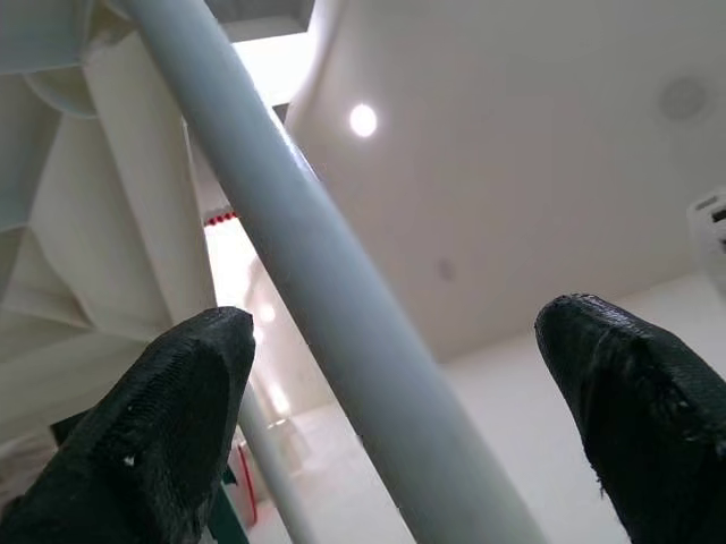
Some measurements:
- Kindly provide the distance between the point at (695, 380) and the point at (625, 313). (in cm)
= 2.2
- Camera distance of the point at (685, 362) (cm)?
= 6.7
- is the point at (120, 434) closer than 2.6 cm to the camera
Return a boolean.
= False
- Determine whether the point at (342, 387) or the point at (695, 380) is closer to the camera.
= point at (695, 380)
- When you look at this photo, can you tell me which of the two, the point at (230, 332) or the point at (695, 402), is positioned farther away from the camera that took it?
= point at (230, 332)
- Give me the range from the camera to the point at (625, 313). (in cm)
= 8.4
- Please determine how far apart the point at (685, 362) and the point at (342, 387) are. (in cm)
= 9.8
